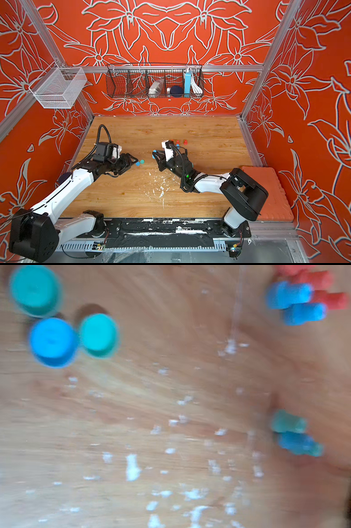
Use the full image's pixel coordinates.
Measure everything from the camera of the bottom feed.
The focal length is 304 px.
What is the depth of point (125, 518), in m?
0.232
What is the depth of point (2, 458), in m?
0.170
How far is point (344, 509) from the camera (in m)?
0.575
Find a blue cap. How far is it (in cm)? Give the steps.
Pixel: (53, 342)
Edge pixels: (40, 362), (65, 322)
Apparent size = √((65 − 40)² + (362 − 322)²) = 47 px
Physical size ≈ 2.6 cm
Depth = focal length × physical size / apparent size = 304 × 2.6 / 47 = 16.8 cm
